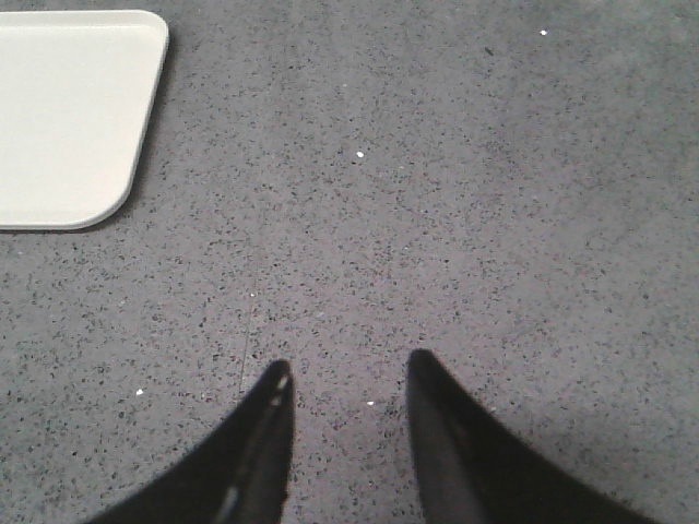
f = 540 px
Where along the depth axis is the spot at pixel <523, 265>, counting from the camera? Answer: The camera is 13.2 in from the spot at pixel <523, 265>.
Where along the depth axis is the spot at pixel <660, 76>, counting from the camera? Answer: The camera is 16.7 in from the spot at pixel <660, 76>.
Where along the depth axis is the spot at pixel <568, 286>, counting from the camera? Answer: The camera is 12.9 in from the spot at pixel <568, 286>.
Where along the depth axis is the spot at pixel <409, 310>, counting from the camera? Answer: The camera is 12.6 in from the spot at pixel <409, 310>.
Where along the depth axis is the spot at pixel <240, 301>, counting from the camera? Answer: The camera is 12.8 in from the spot at pixel <240, 301>.
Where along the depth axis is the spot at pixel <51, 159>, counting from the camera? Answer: The camera is 15.2 in from the spot at pixel <51, 159>.
